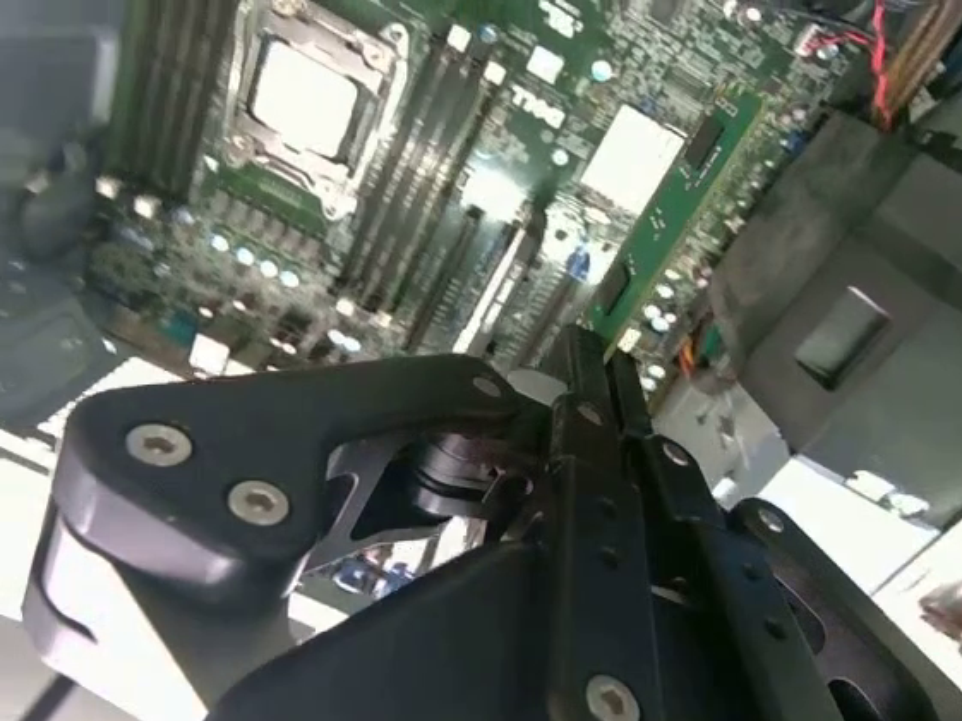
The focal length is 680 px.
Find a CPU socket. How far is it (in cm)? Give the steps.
Location: (318, 84)
Opposite edges: (230, 90), (387, 127)
Size in the image = √((387 - 230)² + (127 - 90)²) = 161 px
Actual size ≈ 7.9 cm
Distance from the camera = focal length · actual size / size in the image = 680 · 7.9 / 161 = 33.4 cm
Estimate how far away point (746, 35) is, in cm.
30.2
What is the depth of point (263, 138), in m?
0.339
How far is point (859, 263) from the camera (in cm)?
22.4
